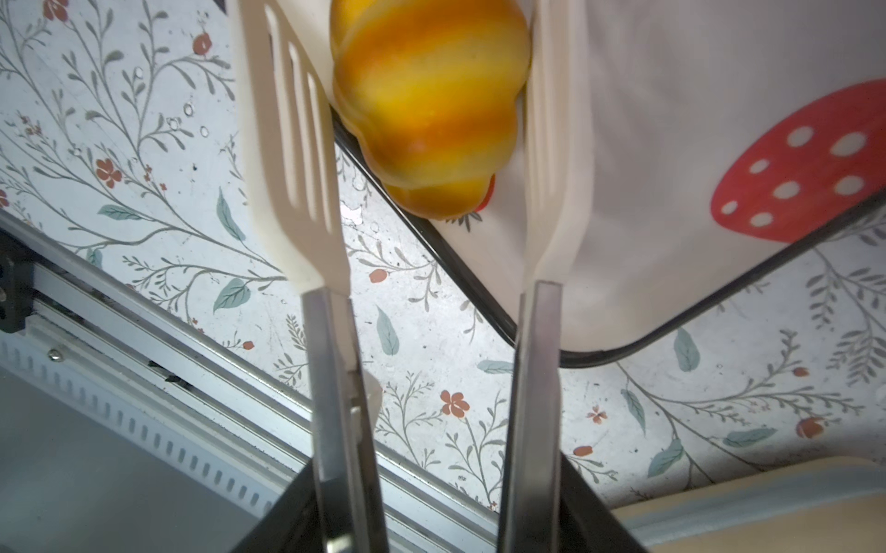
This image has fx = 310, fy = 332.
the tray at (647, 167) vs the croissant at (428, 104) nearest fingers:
the croissant
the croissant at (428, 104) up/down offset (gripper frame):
up by 8.8 cm
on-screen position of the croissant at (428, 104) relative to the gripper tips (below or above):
above
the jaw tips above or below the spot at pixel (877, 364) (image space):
below
